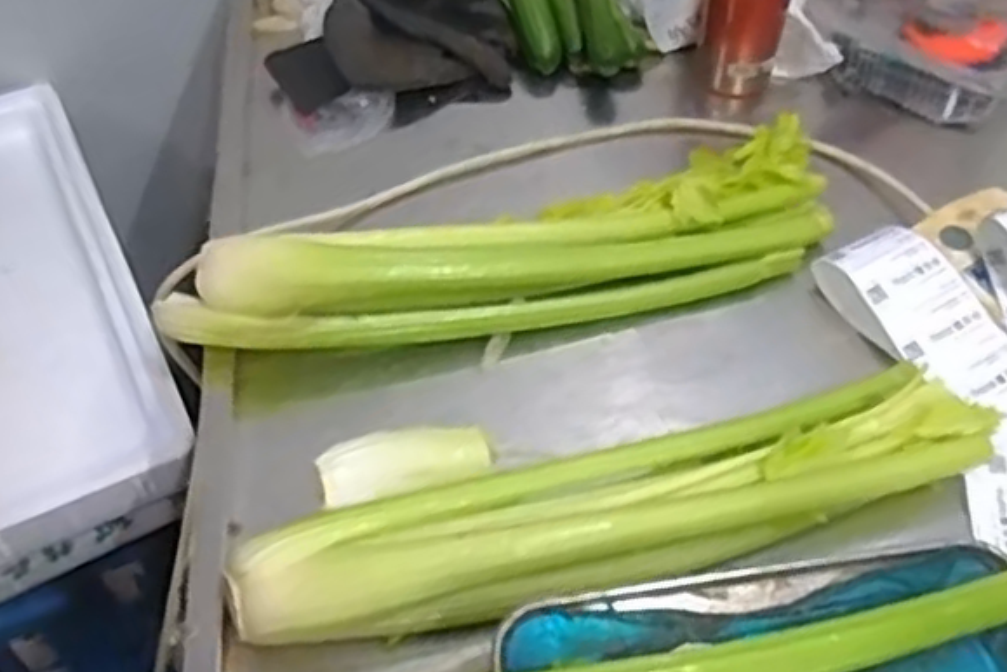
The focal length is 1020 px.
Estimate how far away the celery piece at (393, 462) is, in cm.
60.0
